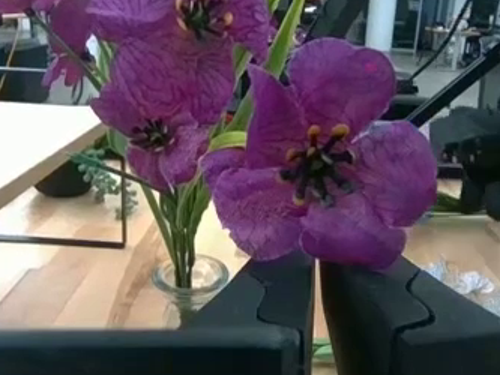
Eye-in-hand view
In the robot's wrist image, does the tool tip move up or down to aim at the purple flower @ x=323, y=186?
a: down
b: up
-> b
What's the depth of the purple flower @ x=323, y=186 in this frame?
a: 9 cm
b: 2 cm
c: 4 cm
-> a
